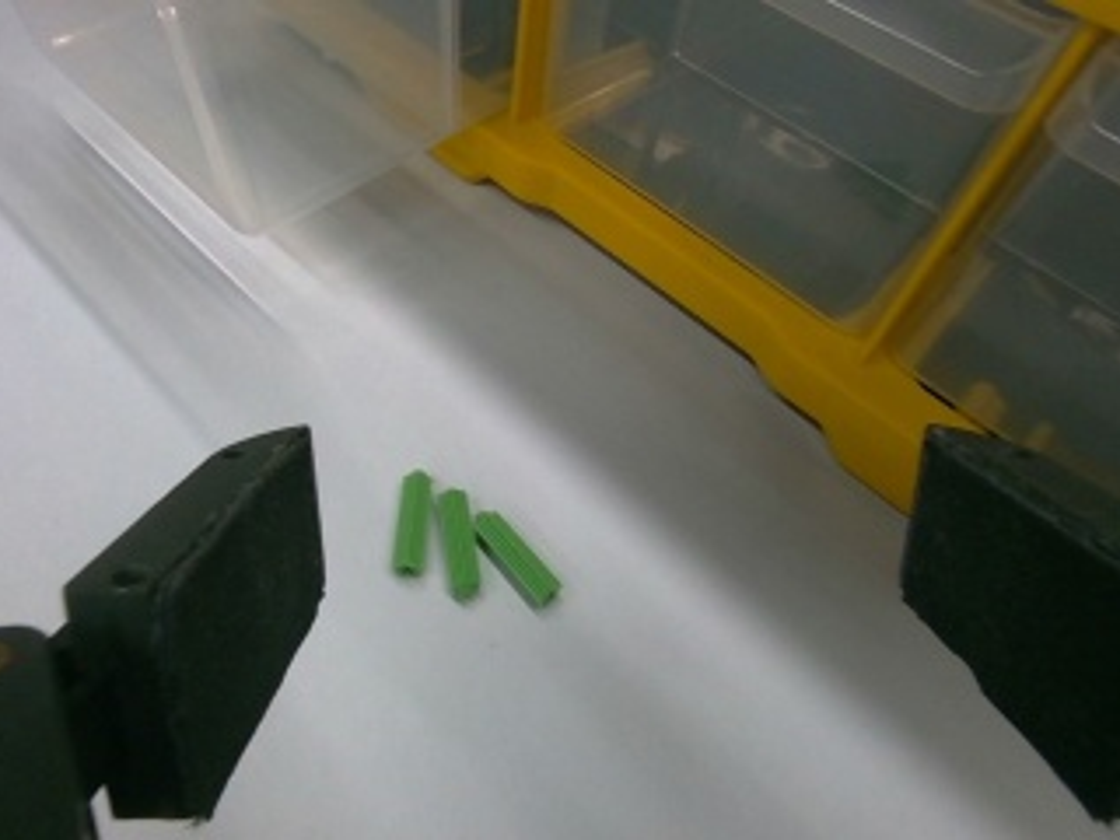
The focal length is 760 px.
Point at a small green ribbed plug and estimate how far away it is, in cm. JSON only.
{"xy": [509, 551], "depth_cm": 16.9}
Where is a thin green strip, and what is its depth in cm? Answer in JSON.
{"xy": [411, 523], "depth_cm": 17.0}
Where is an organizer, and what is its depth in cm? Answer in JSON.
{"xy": [1104, 341], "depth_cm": 15.0}
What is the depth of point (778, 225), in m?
0.187
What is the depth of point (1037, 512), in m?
0.078
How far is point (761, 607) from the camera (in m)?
0.171
